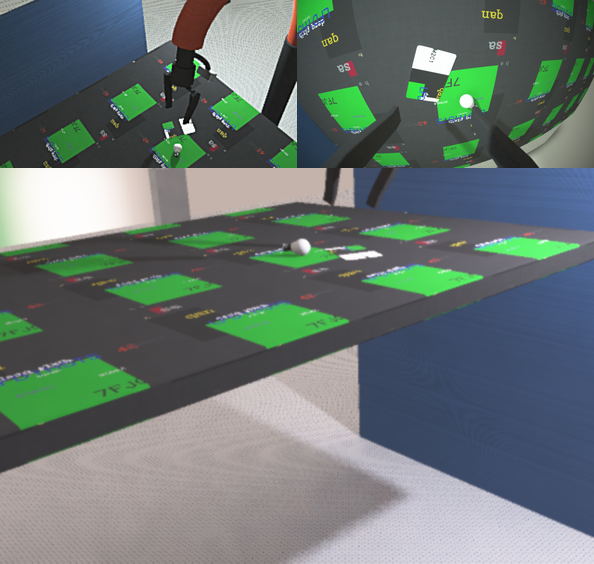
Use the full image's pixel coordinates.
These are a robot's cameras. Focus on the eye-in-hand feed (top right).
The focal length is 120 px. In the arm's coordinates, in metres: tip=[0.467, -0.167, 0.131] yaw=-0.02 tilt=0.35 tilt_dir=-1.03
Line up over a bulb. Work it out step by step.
Bulb: at (467, 101)
Going straight down, the gripper lands at: (428, 80)
Gap right in the image ≈ 0.056 m
Gap up in the image ≈ -0.034 m
Image right, in the arm's axes = (cos(yaw), sin(yaw)) = (cos(-0.02), sin(-0.02)) = (1.000, -0.020)
Image up, in the arm's axes = (-sin(yaw), cos(yaw)) = (0.020, 1.000)
Move = gap right * image right + gap up * image up = 0.056 * (1.000, -0.020) + (-0.034) * (0.020, 1.000) = (0.055, -0.035) m
New position = tip + move = (0.467, -0.167) + (0.055, -0.035) = (0.522, -0.202) m
Distance to move = sqrt(0.055^2 + (-0.035)^2) = 0.065 m
Lined up already (within 0.02 m)? 0.065 >= 0.02, so no
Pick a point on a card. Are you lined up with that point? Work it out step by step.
Card: at (429, 73)
Going straight down, the gripper lands at: (428, 80)
Gap right in the image ≈ 0.002 m
Gap up in the image ≈ 0.011 m
Image right, in the arm's axes = (cos(yaw), sin(yaw)) = (cos(-0.02), sin(-0.02)) = (1.000, -0.020)
Image up, in the arm's axes = (-sin(yaw), cos(yaw)) = (0.020, 1.000)
Move = gap right * image right + gap up * image up = 0.002 * (1.000, -0.020) + 0.011 * (0.020, 1.000) = (0.002, 0.011) m
New position = tip + move = (0.467, -0.167) + (0.002, 0.011) = (0.469, -0.156) m
Distance to move = sqrt(0.002^2 + 0.011^2) = 0.011 m
Lined up (within 0.02 m)? 0.011 < 0.02, so yes
